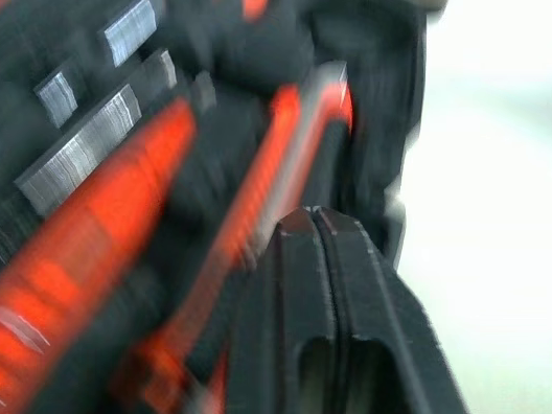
Question: Camera-to-spot at (x=378, y=61) range?
Answer: Estimated at 17.3 cm.

Question: The spot at (x=304, y=83) is how far from the camera?
Answer: About 15.2 cm.

Question: What's the z-distance of the spot at (x=403, y=152) from the camera?
Answer: It's roughly 14.8 cm from the lens.

Question: For the spot at (x=351, y=25) and the spot at (x=329, y=187), whose distance to the camera is larger?
Answer: the spot at (x=351, y=25)

Question: depth of the spot at (x=147, y=229)
Answer: 11.2 cm.

Question: Compute the depth of the spot at (x=75, y=138) in camera coordinates.
Answer: Roughly 11.7 cm.

